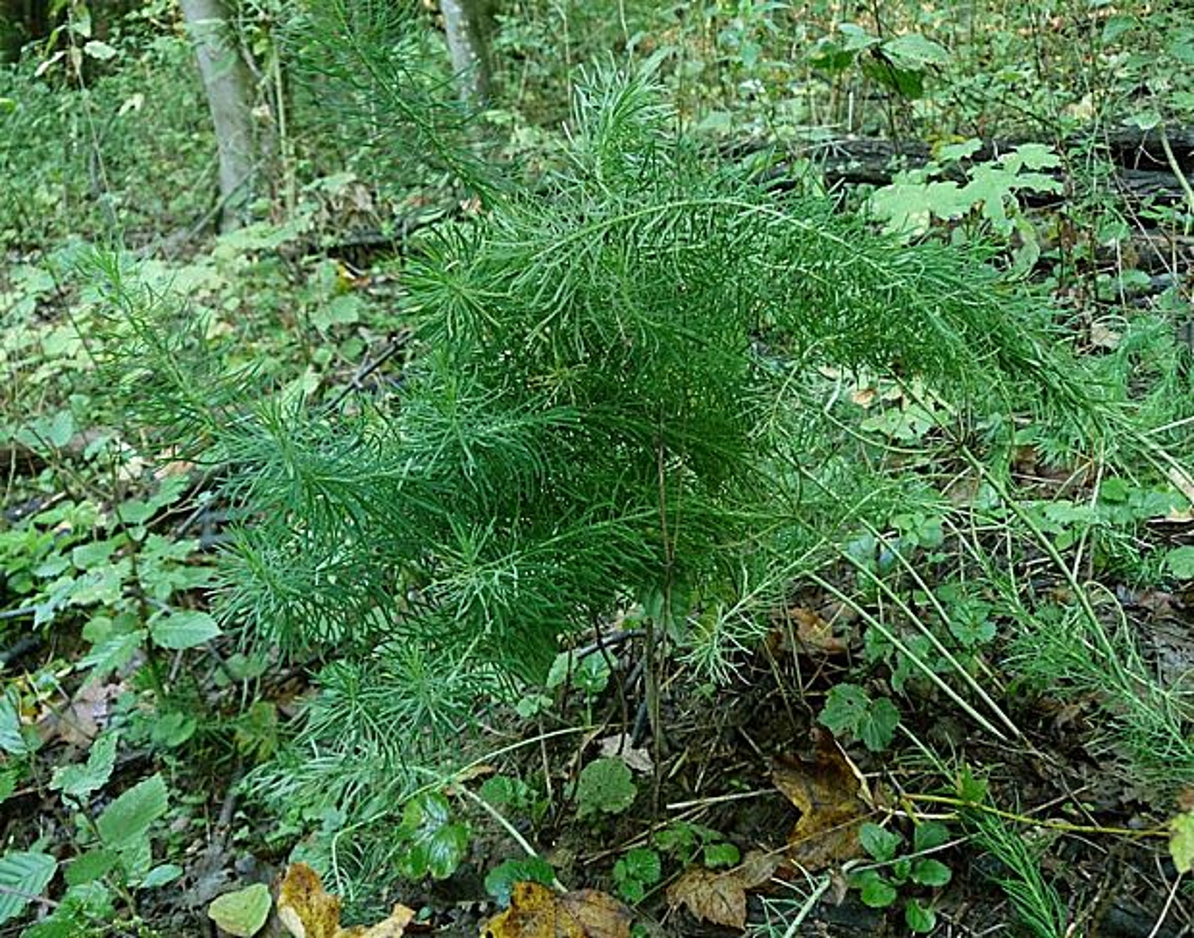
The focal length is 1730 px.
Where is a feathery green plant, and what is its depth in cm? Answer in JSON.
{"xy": [563, 428], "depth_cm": 112.1}
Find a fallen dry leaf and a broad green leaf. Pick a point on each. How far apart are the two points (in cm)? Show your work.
Fallen dry leaf: pixel (823, 806), depth ≈ 127.1 cm
Broad green leaf: pixel (430, 838), depth ≈ 127.9 cm
Offset in the image plane ≈ 29.1 cm
Depth offset = 127.9 − 127.1 = 0.8 cm
Straight-line distance = √(offset in the image plane² + depth offset²) = √(29.1² + 0.8²) = 29.1 cm
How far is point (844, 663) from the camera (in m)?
1.411
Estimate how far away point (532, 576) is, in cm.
107.9
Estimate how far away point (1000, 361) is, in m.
1.106
